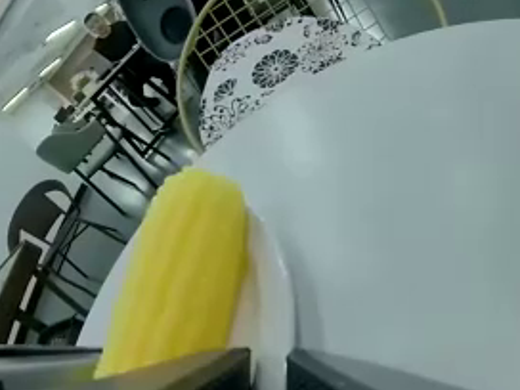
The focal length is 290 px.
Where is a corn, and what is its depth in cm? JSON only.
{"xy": [176, 304], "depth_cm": 11.9}
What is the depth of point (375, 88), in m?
0.181
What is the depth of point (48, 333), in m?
1.023
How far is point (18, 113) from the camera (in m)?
3.502
